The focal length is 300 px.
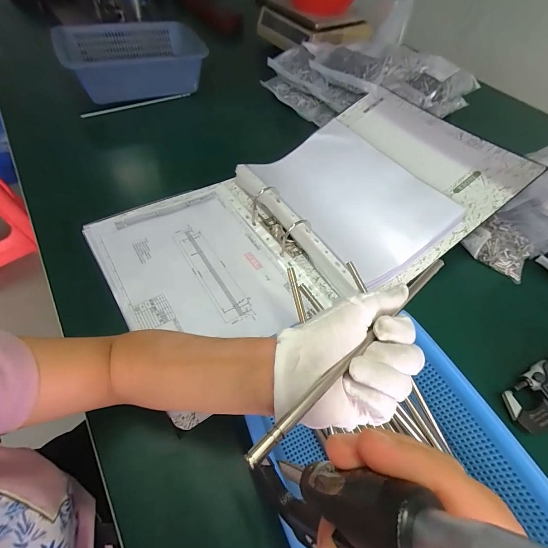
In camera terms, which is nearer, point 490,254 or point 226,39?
point 490,254

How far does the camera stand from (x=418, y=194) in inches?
18.28

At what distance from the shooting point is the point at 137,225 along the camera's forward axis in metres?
0.444

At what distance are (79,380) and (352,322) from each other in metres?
0.227

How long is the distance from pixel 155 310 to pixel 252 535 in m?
0.257

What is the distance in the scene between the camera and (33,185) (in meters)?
0.546

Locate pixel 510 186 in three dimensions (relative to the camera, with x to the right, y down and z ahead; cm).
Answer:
(35.7, -13.2, 44.6)

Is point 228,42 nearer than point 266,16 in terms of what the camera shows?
No

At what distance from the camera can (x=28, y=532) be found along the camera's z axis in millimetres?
199

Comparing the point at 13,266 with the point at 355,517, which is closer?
the point at 355,517

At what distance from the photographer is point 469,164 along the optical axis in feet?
1.578

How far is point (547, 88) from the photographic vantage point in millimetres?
1368

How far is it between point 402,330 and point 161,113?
2.331 ft

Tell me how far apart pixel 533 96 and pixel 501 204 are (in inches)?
60.21

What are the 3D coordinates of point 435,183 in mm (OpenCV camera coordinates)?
(267, -149, 487)

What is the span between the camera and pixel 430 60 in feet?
2.149

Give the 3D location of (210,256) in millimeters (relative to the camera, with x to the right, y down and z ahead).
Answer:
(-93, -26, 437)

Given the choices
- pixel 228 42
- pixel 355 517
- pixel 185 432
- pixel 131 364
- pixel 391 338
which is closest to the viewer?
pixel 355 517

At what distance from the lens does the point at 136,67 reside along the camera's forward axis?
606mm

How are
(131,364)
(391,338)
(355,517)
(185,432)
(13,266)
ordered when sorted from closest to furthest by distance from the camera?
(355,517) → (391,338) → (131,364) → (185,432) → (13,266)

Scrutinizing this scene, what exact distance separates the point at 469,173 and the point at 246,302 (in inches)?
16.20

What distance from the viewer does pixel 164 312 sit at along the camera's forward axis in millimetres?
376

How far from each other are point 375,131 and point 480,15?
1327 millimetres
